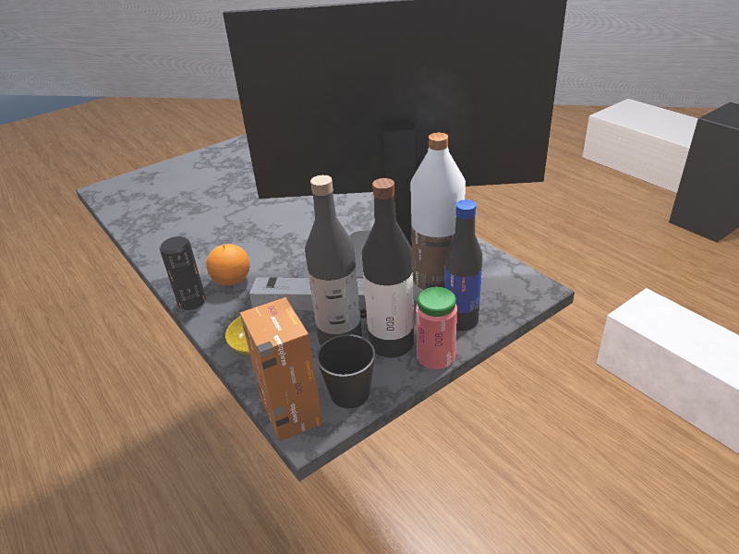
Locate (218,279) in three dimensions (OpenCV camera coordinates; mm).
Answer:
(-285, 4, 1130)

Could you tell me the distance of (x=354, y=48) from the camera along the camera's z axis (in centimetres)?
96.8

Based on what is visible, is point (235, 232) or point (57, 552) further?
point (57, 552)

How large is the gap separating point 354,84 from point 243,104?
0.193 m

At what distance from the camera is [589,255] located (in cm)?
277.2

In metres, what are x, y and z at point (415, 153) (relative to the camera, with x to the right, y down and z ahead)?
(0.080, -0.217, 1.051)

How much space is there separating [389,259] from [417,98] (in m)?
0.321

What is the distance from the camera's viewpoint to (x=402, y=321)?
3.090ft

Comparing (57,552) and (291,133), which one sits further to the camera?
(57,552)

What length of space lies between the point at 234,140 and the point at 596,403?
148.4 cm

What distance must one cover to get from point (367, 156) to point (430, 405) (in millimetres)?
1250

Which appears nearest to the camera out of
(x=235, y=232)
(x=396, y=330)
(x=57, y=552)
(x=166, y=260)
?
(x=396, y=330)

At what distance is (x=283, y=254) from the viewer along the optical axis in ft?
4.078

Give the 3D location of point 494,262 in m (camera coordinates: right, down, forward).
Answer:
(0.246, -0.028, 1.176)

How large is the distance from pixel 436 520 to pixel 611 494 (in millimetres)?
536

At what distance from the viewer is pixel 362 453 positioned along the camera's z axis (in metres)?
1.967

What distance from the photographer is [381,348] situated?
3.201 ft

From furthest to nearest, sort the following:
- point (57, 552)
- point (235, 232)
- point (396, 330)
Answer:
point (57, 552) → point (235, 232) → point (396, 330)

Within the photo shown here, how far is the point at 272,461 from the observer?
1.965m

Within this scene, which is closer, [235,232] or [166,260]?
[166,260]

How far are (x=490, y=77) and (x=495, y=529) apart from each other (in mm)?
1302

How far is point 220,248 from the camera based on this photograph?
1.136 metres

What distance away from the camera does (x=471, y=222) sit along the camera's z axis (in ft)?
2.998
